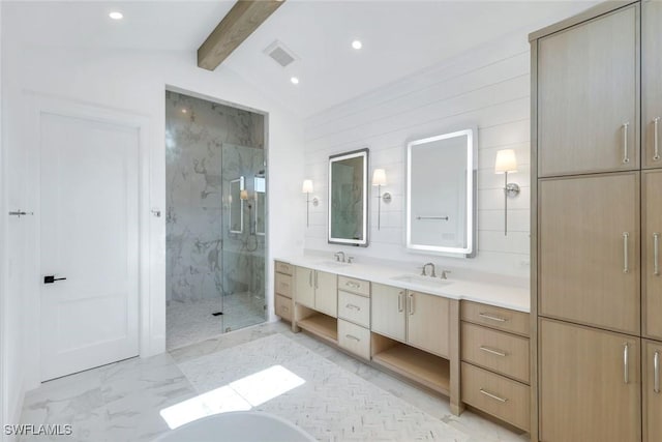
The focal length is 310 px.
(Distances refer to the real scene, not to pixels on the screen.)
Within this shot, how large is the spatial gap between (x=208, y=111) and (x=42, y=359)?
4.04m

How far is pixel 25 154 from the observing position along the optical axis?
8.26ft

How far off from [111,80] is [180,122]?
2.05 metres

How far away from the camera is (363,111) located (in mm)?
3678

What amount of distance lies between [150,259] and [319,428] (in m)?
2.35

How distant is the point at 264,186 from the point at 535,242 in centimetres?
322

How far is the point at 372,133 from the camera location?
3588 millimetres

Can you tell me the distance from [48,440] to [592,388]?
10.9 ft

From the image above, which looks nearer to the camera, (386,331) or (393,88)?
(386,331)

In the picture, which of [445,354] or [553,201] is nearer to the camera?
[553,201]

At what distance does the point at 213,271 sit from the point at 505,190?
4.63 metres

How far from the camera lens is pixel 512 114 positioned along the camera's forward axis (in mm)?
2463

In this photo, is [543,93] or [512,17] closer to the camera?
[543,93]

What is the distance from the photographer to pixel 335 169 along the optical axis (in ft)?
13.3

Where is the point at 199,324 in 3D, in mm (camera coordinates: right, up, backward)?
(-1771, -1389, -4125)

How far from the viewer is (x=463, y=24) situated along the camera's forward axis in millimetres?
2525

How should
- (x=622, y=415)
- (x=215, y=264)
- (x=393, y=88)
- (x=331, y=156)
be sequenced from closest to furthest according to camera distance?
(x=622, y=415) → (x=393, y=88) → (x=331, y=156) → (x=215, y=264)

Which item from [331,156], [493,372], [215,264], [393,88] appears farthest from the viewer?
[215,264]

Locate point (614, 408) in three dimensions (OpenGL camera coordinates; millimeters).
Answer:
(1476, -974, -1598)

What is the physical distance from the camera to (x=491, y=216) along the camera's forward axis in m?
2.59

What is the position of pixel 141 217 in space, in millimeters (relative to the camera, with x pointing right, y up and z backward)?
(-1951, 32, -3158)

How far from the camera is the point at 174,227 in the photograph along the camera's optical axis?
16.4ft

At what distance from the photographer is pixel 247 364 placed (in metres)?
3.02
